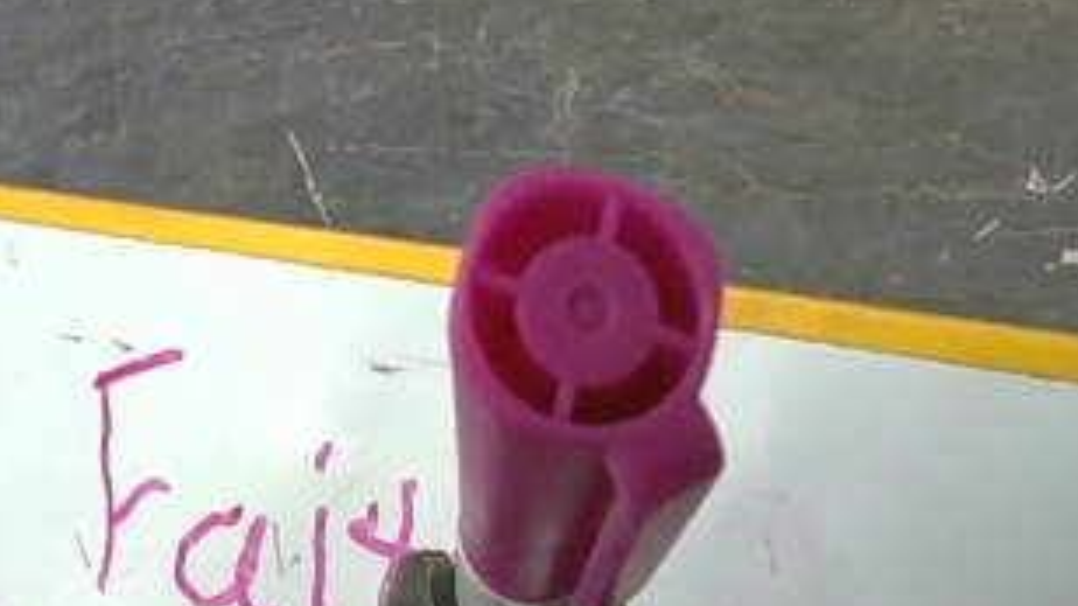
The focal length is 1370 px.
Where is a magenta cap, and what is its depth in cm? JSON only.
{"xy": [589, 288], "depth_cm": 6.0}
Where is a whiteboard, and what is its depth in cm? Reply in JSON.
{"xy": [1009, 586], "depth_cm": 18.0}
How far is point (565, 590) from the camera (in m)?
0.090
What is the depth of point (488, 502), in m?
0.076
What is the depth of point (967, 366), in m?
0.174
